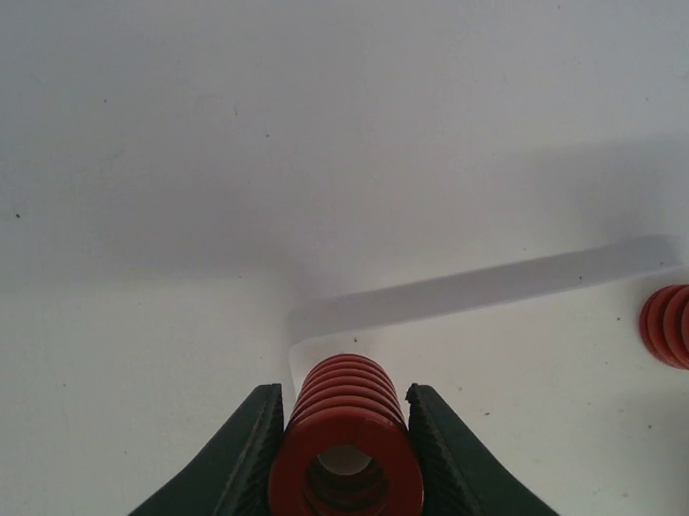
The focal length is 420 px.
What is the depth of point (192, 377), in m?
0.166
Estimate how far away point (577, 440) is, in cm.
14.9
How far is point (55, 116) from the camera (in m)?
0.174
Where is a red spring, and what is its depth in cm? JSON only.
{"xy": [663, 319], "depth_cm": 14.0}
